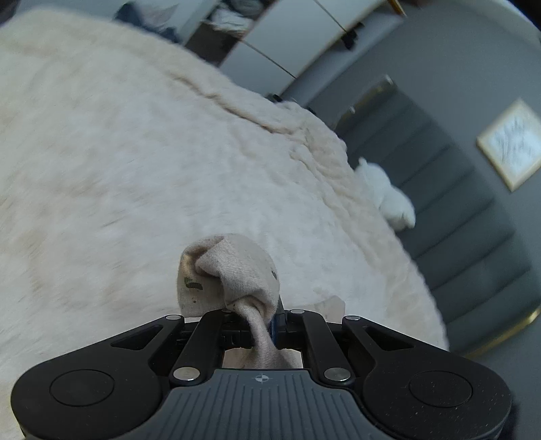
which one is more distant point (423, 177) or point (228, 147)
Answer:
Point (423, 177).
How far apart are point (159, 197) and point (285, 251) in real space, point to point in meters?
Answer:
0.308 m.
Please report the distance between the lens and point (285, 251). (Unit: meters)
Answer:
0.591 m.
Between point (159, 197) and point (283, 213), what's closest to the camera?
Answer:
Point (159, 197).
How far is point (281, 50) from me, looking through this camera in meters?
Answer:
1.561 m.
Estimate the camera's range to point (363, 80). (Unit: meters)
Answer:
1.523 m.
